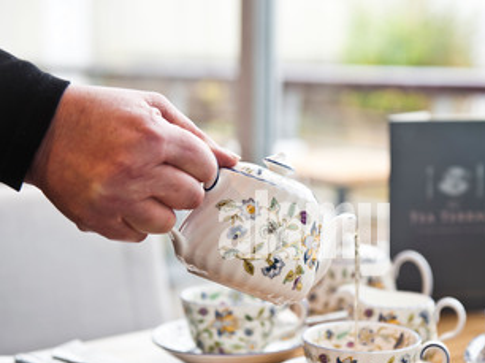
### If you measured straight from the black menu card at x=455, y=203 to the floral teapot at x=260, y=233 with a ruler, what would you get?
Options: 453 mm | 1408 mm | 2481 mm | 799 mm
453 mm

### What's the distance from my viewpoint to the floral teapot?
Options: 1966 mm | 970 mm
970 mm

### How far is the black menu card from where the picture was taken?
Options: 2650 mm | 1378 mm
1378 mm

